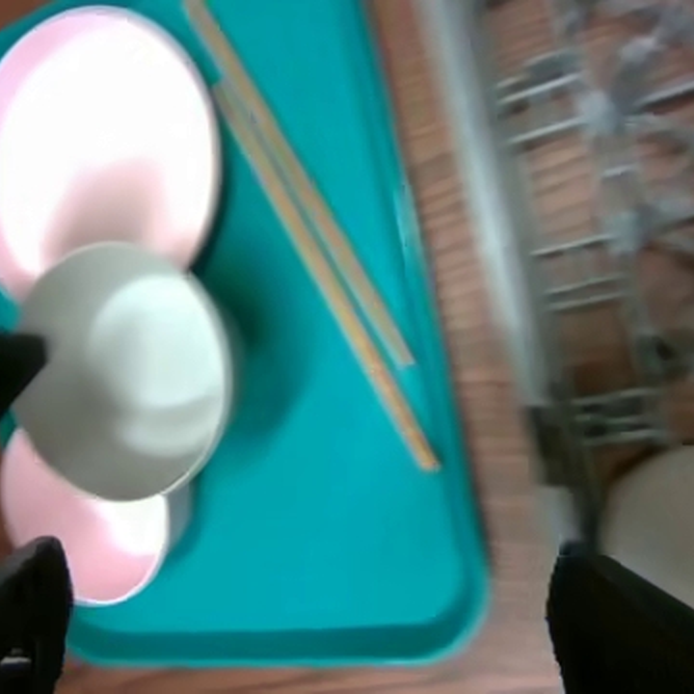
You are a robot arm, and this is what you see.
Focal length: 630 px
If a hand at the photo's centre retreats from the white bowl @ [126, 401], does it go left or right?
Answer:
right
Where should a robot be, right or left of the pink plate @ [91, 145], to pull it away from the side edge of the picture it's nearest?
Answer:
right
